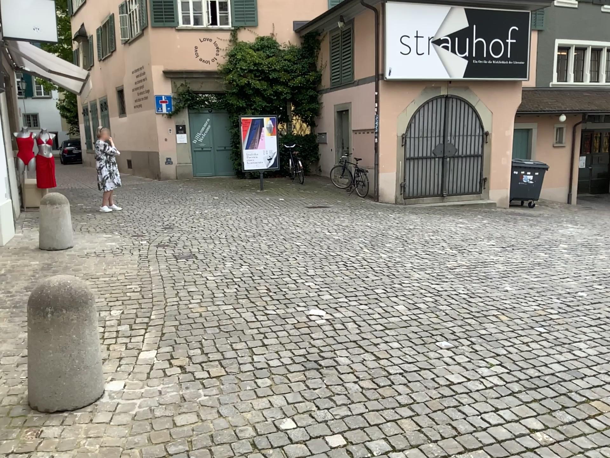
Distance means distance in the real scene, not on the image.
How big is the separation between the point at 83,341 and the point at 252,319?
1.59 metres

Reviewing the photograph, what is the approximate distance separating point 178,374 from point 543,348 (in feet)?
8.49

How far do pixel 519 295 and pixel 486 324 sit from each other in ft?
3.34

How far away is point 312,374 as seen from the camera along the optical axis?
125 inches

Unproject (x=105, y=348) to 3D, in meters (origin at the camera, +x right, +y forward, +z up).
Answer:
(-1.33, 3.46, -0.81)

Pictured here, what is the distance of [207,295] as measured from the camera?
466cm

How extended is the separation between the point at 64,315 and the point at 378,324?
7.80ft

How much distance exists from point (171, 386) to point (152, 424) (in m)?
0.40

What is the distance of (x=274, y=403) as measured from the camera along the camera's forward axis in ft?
9.24

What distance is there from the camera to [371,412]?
9.05ft

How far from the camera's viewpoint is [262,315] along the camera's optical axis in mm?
4215

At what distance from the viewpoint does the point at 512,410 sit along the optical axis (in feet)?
9.27

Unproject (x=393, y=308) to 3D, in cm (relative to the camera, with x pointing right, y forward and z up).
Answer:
(83, 452, -70)

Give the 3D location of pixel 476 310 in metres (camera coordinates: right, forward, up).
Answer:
(1.57, 4.51, -0.72)

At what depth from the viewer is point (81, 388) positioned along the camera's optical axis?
2709 millimetres

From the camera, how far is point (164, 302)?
14.6 ft

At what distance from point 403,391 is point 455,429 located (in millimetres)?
428

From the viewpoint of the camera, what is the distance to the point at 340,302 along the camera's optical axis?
459 cm
